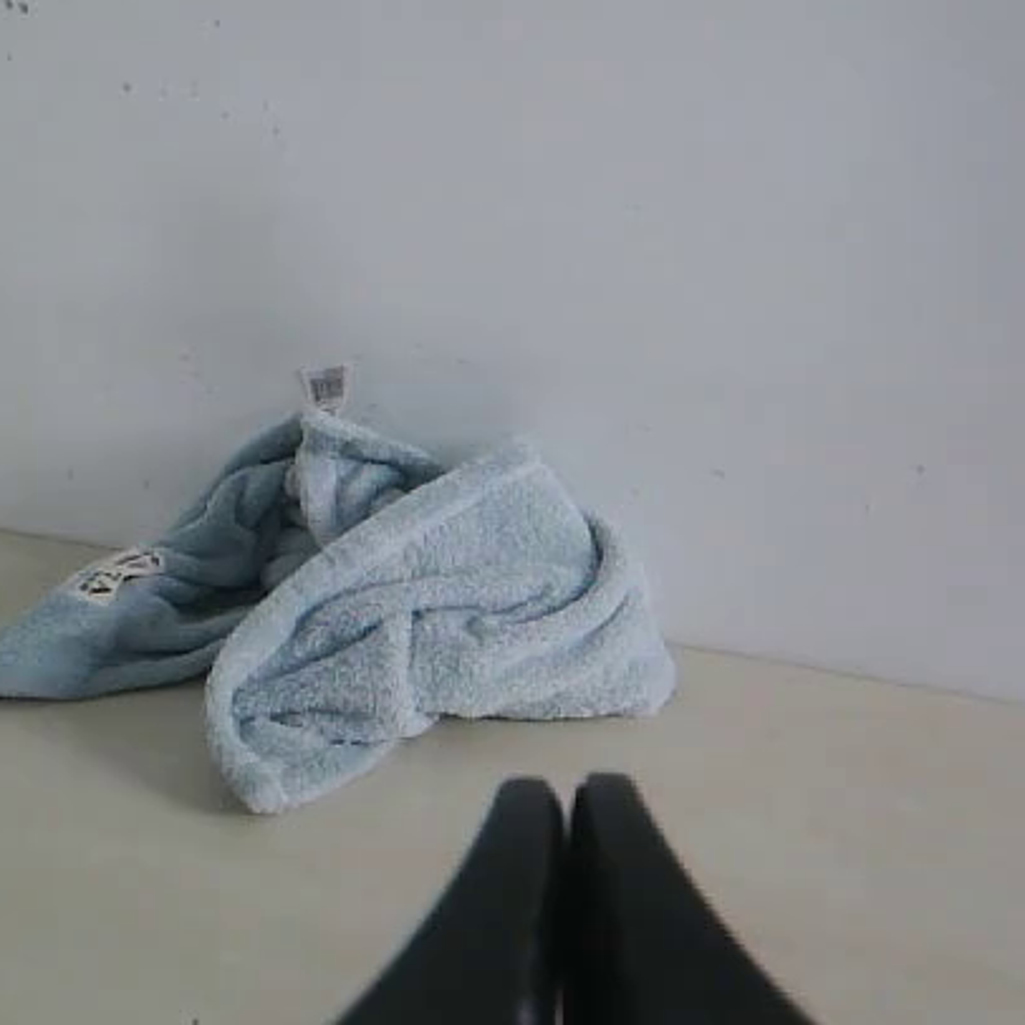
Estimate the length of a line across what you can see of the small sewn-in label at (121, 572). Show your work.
Physical size: about 4.5 cm
Edge pixels: (77, 595), (161, 553)
Apparent size = sqrt((161 - 77)^2 + (595 - 553)^2) = 94 px
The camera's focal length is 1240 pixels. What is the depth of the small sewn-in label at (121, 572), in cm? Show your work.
Distance = focal length * physical size / apparent size = 1240 * 4.5 / 94 = 59.4 cm
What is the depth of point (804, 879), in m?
0.507
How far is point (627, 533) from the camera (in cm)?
69.8
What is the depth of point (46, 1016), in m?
0.410
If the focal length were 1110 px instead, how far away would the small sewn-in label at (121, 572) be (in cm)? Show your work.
Distance = focal length * physical size / apparent size = 1110 * 4.5 / 94 = 53.1 cm
